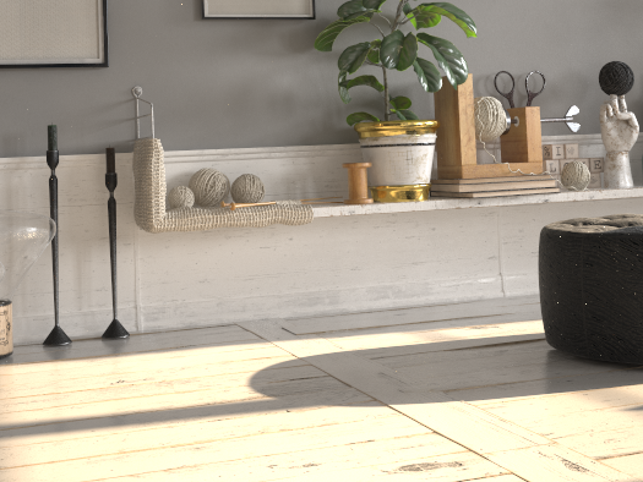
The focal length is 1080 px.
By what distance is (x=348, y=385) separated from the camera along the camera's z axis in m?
2.72

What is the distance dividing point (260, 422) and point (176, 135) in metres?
1.56

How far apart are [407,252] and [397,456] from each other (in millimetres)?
1971

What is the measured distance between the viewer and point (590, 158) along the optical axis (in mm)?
4139

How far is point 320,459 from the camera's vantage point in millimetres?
2099

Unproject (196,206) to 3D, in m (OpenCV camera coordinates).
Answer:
(-0.43, -0.12, 3.75)

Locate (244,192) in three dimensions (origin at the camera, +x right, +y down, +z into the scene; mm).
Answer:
(-257, -162, 3632)

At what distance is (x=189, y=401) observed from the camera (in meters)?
2.62

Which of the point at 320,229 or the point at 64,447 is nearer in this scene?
the point at 64,447

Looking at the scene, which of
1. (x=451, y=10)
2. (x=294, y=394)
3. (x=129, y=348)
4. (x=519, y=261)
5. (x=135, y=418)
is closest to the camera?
(x=135, y=418)

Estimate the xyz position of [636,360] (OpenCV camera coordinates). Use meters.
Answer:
(0.77, 0.29, 2.73)

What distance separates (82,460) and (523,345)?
1439 mm

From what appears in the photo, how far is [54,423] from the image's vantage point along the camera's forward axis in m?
2.47

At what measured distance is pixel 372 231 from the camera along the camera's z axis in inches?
156

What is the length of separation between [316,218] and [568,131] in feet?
3.59

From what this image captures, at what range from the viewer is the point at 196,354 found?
128 inches

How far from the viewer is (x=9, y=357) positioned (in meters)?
3.31

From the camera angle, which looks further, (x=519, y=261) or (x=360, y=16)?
(x=519, y=261)

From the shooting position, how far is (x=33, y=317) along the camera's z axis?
3594 mm

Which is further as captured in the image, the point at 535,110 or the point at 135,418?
the point at 535,110

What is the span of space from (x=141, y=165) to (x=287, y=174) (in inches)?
22.6

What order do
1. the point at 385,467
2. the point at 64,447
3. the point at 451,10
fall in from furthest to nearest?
the point at 451,10 > the point at 64,447 > the point at 385,467

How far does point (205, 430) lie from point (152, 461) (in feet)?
0.76
